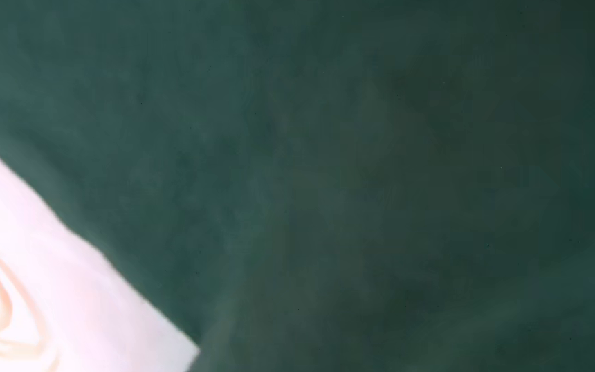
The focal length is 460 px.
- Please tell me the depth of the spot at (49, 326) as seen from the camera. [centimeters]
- The spot at (49, 326) sits about 10.1 cm away.
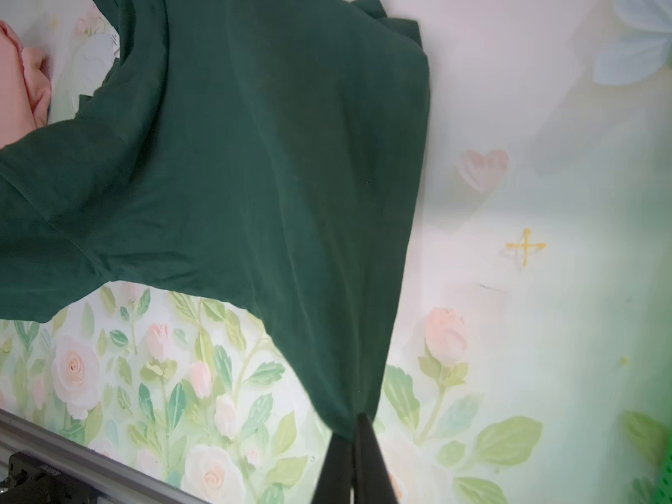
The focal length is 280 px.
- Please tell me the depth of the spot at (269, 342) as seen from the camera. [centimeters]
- The spot at (269, 342) sits about 29.5 cm away.
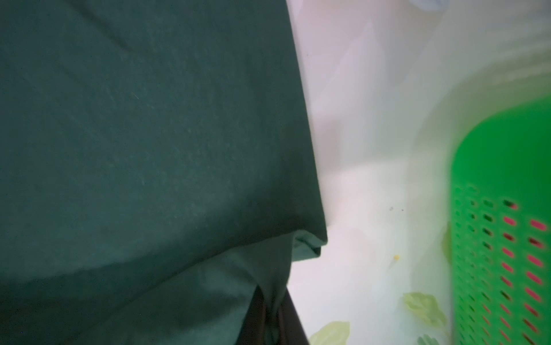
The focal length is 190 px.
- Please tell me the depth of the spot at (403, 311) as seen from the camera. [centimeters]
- The spot at (403, 311) sits about 16.4 cm away.
